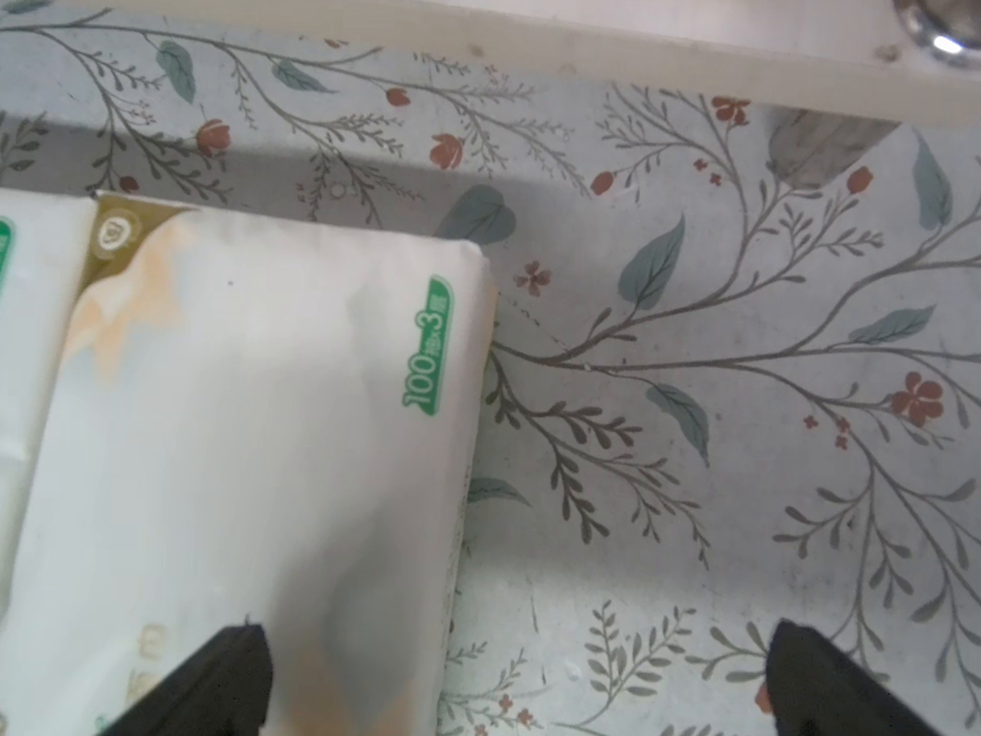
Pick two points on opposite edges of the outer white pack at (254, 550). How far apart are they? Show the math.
Physical size ~ 8.9 cm
Opposite edges: (25, 518), (454, 578)
Size in pixels = sqrt((454 - 25)**2 + (578 - 518)**2) = 433 px
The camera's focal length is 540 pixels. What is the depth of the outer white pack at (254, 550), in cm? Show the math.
Distance = focal length * physical size / size in pixels = 540 * 8.9 / 433 = 11.1 cm
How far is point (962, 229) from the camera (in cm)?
17.9
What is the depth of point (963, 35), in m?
0.11
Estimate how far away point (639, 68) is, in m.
0.12
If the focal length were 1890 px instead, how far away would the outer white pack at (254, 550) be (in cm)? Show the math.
Distance = focal length * physical size / size in pixels = 1890 * 8.9 / 433 = 38.8 cm
